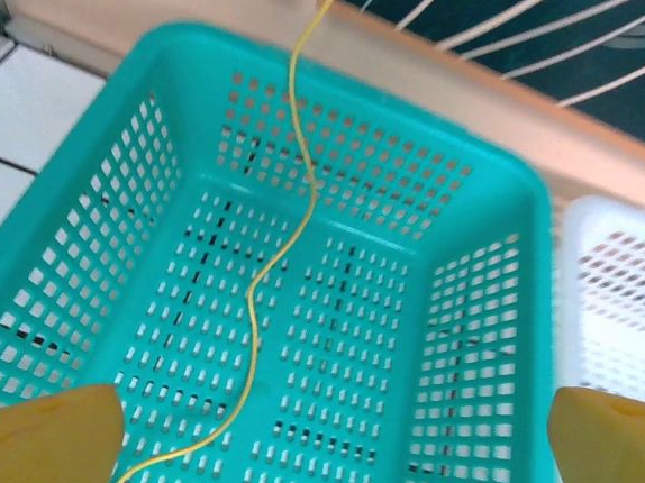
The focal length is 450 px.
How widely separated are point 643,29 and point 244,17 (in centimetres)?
25.9

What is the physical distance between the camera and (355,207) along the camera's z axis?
33.4 cm

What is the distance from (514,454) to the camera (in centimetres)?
20.8

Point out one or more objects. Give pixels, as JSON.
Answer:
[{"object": "thin yellow wire", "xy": [252, 303]}]

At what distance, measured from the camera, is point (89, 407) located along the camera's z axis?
8.2cm

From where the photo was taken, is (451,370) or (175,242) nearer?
(451,370)

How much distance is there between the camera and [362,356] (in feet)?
1.019

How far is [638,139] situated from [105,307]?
1.245 feet

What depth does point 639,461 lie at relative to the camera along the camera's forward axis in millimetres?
67

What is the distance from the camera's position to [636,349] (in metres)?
0.373

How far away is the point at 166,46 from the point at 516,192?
0.751ft

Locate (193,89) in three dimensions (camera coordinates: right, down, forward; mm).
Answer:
(-79, -94, 275)

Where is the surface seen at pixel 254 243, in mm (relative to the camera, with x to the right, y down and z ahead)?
(-49, 1, 321)

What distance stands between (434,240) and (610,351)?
0.607ft

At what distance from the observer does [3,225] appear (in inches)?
7.22

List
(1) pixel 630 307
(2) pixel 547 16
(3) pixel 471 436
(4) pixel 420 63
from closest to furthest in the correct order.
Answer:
(3) pixel 471 436 → (2) pixel 547 16 → (4) pixel 420 63 → (1) pixel 630 307

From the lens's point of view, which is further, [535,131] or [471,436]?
[535,131]

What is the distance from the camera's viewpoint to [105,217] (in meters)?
0.235
